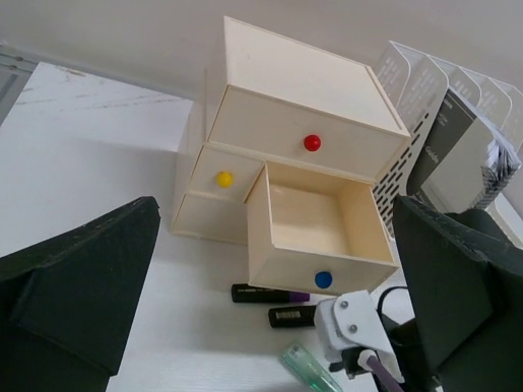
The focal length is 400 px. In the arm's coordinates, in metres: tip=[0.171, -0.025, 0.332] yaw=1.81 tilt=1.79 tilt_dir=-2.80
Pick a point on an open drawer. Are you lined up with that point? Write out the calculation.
Open drawer: pixel (316, 232)
Where the gripper would land if lowered straight down: below the image
Offset right in the image ≈ 0.149 m
Offset up in the image ≈ 0.245 m
Image right, in the arm's axes = (cos(yaw), sin(yaw)) = (cos(1.81), sin(1.81)) = (-0.237, 0.972)
Image up, in the arm's axes = (-sin(yaw), cos(yaw)) = (-0.972, -0.237)
Move = offset right × image right + offset up × image up = 0.149 × (-0.237, 0.972) + 0.245 × (-0.972, -0.237) = (-0.273, 0.087) m
Target = tip + move = (0.171, -0.025) + (-0.273, 0.087) = (-0.102, 0.062) m
Length of the move = √((-0.273)² + 0.087²) = 0.287 m
Lined up (within 0.02 m)? 0.287 ≥ 0.02, so no
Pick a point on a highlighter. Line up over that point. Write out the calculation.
Highlighter: pixel (296, 316)
Where the gripper would land if lowered straight down: below the image
Offset right in the image ≈ 0.153 m
Offset up in the image ≈ 0.167 m
Image right, in the arm's axes = (cos(yaw), sin(yaw)) = (cos(1.81), sin(1.81)) = (-0.237, 0.972)
Image up, in the arm's axes = (-sin(yaw), cos(yaw)) = (-0.972, -0.237)
Move = offset right × image right + offset up × image up = 0.153 × (-0.237, 0.972) + 0.167 × (-0.972, -0.237) = (-0.199, 0.109) m
Target = tip + move = (0.171, -0.025) + (-0.199, 0.109) = (-0.028, 0.084) m
Length of the move = √((-0.199)² + 0.109²) = 0.227 m
Lined up to begin with (within 0.02 m)? 0.227 ≥ 0.02, so no
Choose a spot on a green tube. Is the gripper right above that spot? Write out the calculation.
Green tube: pixel (316, 374)
Where the gripper would land if lowered straight down: below the image
Offset right in the image ≈ 0.182 m
Offset up in the image ≈ 0.105 m
Image right, in the arm's axes = (cos(yaw), sin(yaw)) = (cos(1.81), sin(1.81)) = (-0.237, 0.972)
Image up, in the arm's axes = (-sin(yaw), cos(yaw)) = (-0.972, -0.237)
Move = offset right × image right + offset up × image up = 0.182 × (-0.237, 0.972) + 0.105 × (-0.972, -0.237) = (-0.145, 0.152) m
Target = tip + move = (0.171, -0.025) + (-0.145, 0.152) = (0.026, 0.127) m
Length of the move = √((-0.145)² + 0.152²) = 0.210 m
Lined up (within 0.02 m)? 0.210 ≥ 0.02, so no
